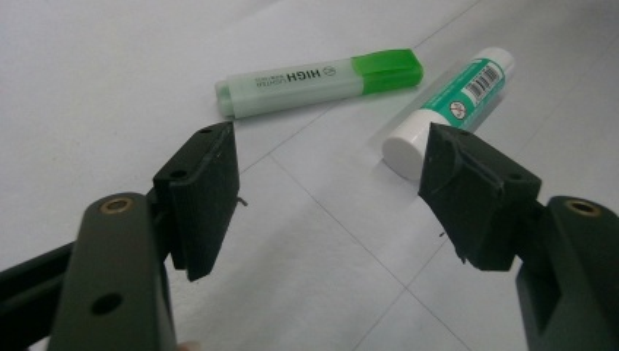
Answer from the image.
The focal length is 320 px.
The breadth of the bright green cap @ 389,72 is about 2 centimetres.
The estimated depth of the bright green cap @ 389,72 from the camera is 18 centimetres.
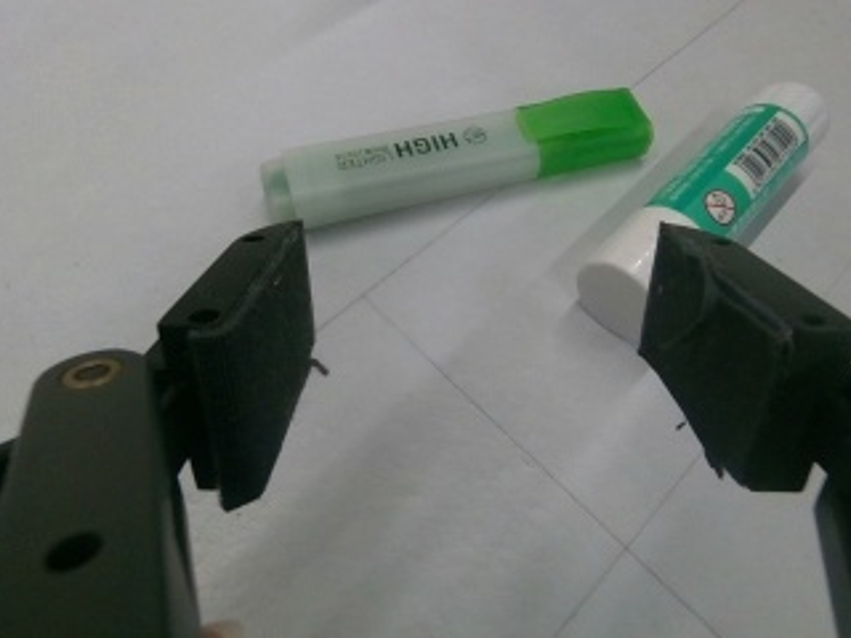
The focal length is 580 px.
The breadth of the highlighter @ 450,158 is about 2 centimetres.
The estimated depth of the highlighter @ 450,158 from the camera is 17 centimetres.
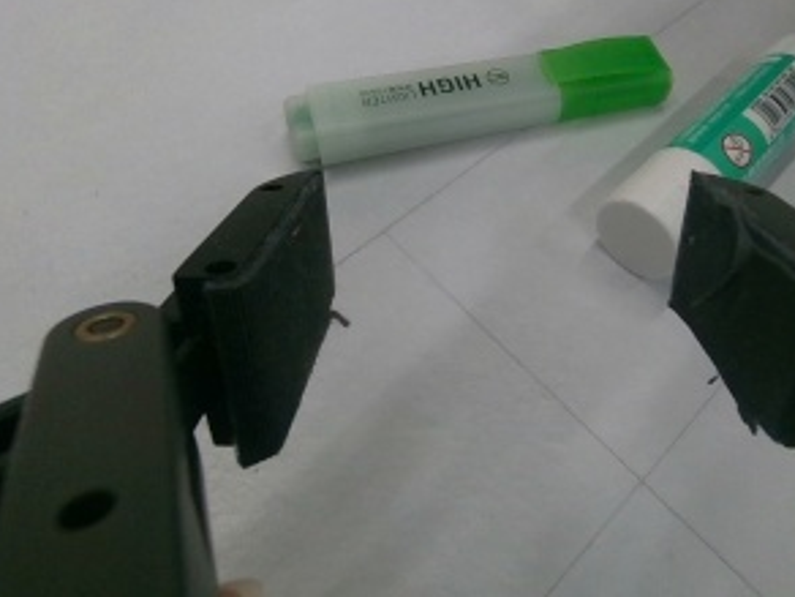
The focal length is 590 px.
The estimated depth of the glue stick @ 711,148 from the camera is 16 centimetres.
